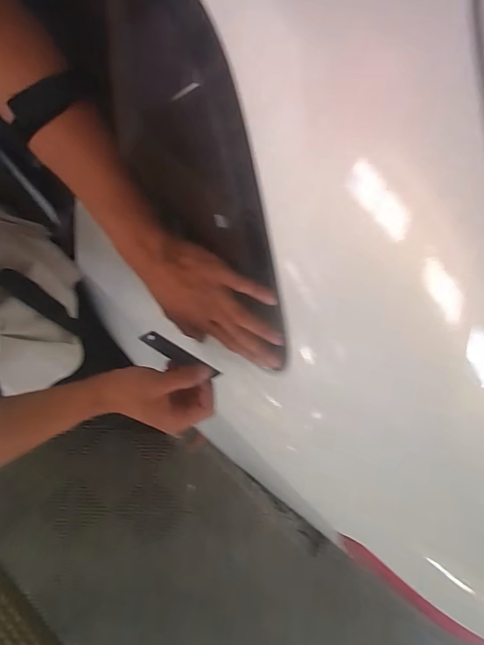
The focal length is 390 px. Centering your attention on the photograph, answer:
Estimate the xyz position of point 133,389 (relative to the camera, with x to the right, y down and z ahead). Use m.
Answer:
(-0.113, 0.070, 0.399)

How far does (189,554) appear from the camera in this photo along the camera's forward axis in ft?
4.097

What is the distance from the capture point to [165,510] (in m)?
1.376

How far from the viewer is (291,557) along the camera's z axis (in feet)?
4.184

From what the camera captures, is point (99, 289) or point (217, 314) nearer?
point (217, 314)

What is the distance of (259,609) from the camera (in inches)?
43.60

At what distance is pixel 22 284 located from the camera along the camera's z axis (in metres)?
0.491

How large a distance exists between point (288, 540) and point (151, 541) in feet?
1.503

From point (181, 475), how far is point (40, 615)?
0.667 meters

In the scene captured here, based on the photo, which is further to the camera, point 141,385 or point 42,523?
point 42,523

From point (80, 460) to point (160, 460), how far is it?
0.310 metres

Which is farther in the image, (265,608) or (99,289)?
(265,608)

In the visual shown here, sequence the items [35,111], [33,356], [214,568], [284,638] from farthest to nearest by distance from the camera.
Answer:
[214,568] → [284,638] → [33,356] → [35,111]

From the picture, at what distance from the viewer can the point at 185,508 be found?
138.3 cm

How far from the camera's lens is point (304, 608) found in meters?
1.130

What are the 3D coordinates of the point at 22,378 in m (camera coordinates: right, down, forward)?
(-0.301, 0.077, 0.515)

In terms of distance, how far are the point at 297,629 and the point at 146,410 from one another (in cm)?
103.3

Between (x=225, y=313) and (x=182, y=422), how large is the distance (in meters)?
0.122

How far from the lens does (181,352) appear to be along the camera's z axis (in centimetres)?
42.8

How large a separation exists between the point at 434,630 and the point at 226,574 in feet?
2.192

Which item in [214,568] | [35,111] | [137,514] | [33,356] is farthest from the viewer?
[137,514]

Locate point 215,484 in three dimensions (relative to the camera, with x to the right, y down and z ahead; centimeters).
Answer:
(-10.5, 60.5, 146.0)

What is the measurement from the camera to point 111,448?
1518 mm
